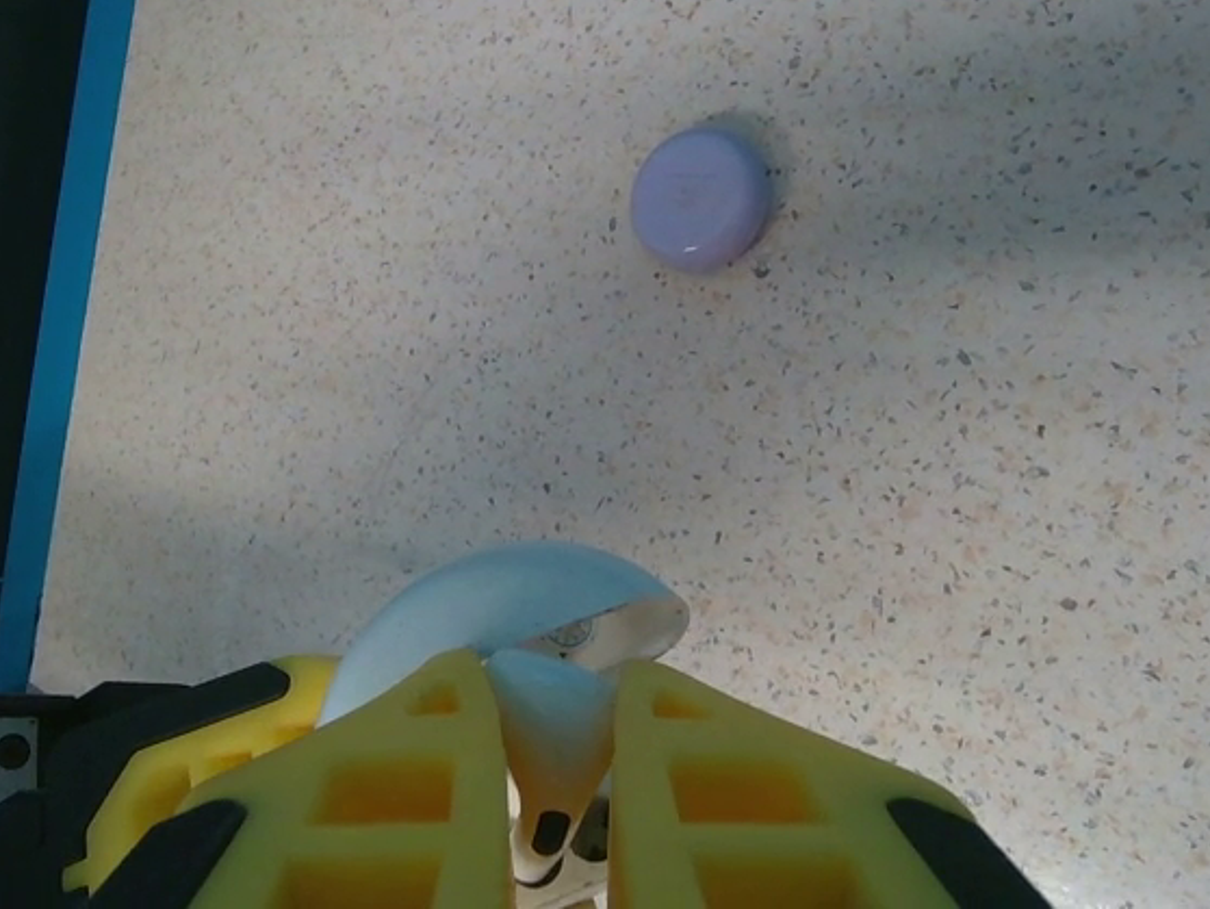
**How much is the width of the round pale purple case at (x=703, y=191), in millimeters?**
48 mm

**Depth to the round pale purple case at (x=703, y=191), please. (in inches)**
11.3 in

